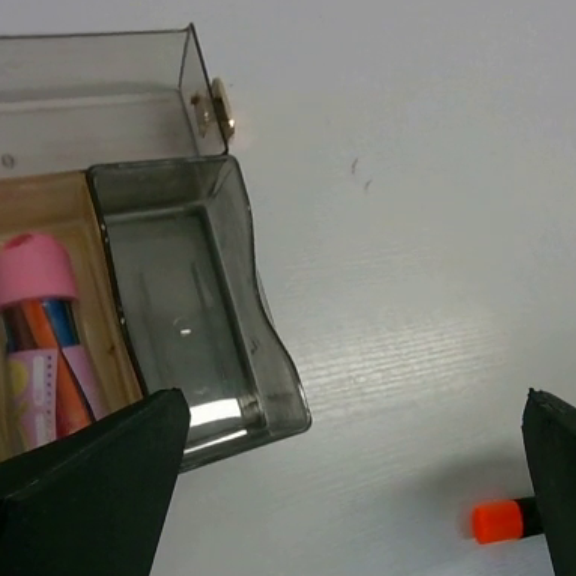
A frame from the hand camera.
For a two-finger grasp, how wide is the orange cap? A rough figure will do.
Approx. 36 millimeters.

